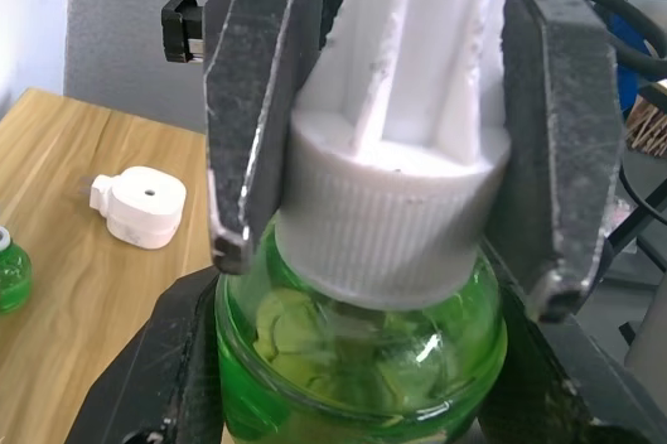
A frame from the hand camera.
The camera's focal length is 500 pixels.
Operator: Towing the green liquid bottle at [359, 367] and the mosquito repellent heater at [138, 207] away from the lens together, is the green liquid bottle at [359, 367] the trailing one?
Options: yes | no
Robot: yes
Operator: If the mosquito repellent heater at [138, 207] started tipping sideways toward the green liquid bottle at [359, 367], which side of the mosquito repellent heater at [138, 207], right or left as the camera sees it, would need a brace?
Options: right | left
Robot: right
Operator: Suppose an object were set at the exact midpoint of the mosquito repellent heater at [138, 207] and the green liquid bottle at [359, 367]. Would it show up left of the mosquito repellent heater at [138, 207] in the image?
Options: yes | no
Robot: no
